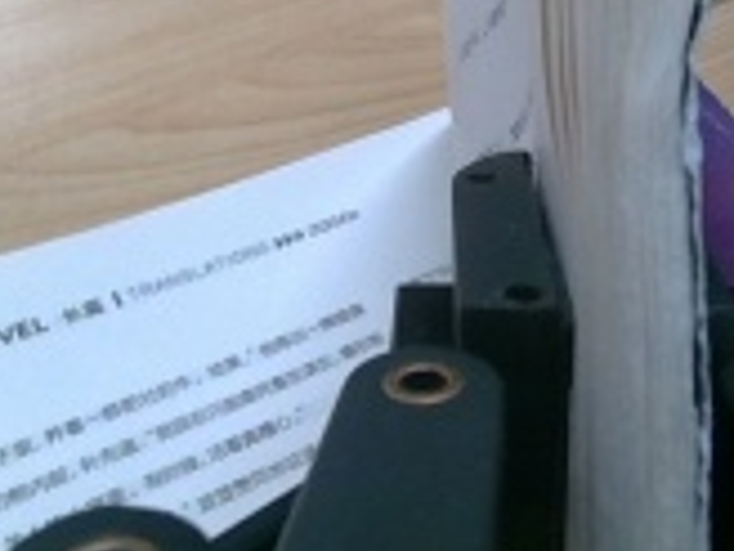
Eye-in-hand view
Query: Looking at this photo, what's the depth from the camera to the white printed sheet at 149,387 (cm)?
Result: 16.8 cm
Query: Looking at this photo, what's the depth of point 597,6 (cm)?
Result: 7.6 cm
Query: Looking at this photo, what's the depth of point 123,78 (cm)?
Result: 21.4 cm
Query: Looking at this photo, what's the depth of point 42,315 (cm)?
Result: 17.5 cm
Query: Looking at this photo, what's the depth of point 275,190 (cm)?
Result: 19.5 cm
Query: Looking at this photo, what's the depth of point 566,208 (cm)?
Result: 8.6 cm
